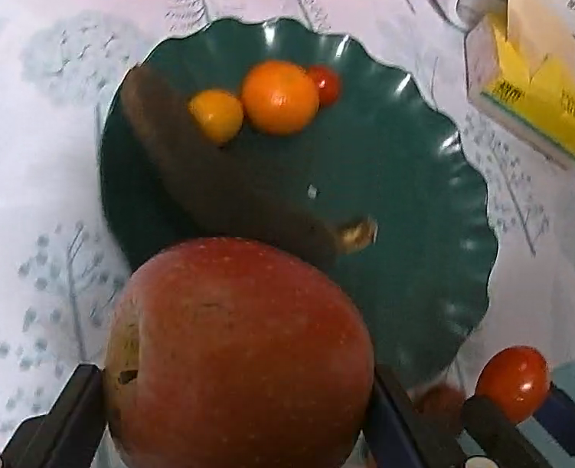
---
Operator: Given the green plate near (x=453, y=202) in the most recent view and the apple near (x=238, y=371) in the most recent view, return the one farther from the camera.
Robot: the green plate
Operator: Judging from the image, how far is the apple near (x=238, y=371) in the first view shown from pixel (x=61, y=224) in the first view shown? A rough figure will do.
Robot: ~173 mm
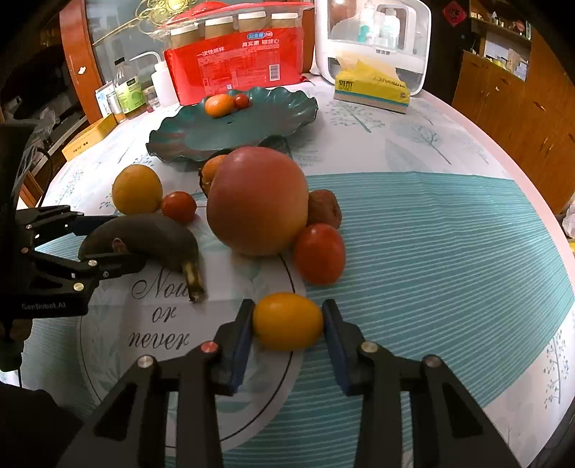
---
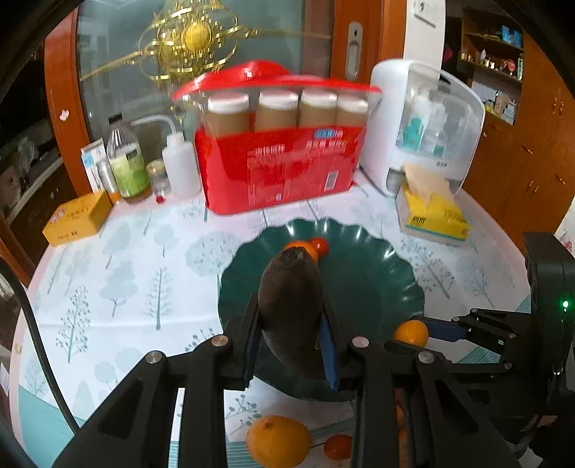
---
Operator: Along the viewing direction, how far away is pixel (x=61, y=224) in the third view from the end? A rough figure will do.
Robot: ~217 mm
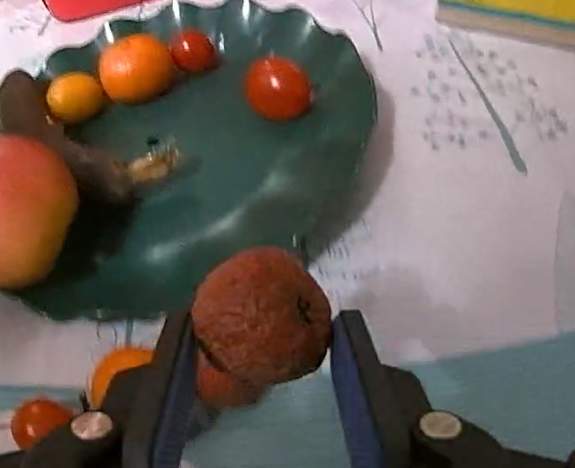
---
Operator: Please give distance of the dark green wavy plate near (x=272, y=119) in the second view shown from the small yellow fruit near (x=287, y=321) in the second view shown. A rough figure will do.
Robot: ~275 mm
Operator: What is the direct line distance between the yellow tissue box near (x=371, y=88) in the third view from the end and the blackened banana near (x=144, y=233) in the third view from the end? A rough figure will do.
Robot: ~392 mm
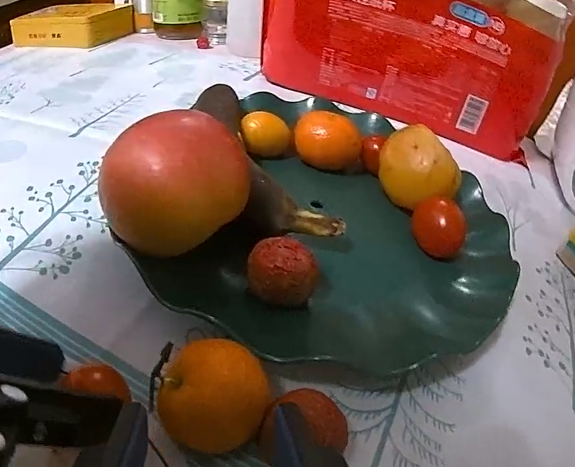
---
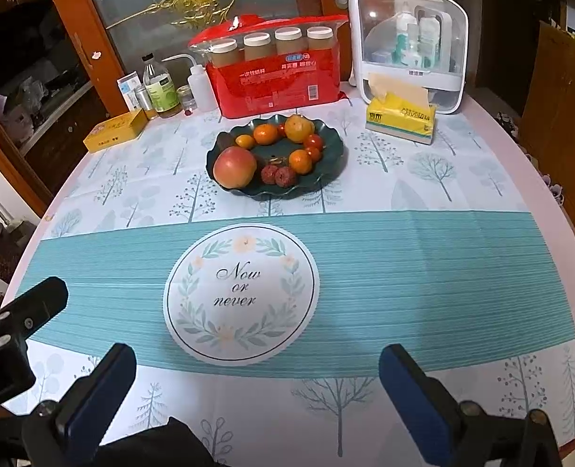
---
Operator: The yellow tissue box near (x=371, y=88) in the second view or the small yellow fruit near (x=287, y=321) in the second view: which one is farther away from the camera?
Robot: the yellow tissue box
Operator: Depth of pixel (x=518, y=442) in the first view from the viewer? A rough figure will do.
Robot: ~153 mm
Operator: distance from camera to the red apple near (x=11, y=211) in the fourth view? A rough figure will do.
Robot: ~194 mm
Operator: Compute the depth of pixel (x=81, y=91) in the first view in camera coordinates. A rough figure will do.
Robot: ~251 mm
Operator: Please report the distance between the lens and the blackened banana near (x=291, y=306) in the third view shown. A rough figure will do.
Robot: ~91 mm
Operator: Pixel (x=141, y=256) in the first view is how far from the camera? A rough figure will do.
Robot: ~201 mm
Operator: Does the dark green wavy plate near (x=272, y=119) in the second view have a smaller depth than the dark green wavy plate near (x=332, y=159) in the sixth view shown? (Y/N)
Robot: Y
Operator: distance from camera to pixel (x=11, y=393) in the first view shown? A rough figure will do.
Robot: ~177 mm
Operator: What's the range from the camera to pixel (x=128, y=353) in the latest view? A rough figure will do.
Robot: ~95 mm
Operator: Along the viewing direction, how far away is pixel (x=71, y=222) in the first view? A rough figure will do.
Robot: ~219 mm
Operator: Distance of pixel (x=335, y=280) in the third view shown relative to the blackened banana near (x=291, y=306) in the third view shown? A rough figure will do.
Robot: ~192 mm
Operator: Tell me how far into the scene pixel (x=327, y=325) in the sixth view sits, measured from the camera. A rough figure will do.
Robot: ~312 mm
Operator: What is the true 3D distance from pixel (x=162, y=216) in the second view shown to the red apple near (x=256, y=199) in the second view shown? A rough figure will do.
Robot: ~87 mm
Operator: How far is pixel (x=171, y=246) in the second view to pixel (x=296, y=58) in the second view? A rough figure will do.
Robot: ~467 mm
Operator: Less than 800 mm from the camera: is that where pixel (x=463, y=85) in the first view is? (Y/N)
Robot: Y
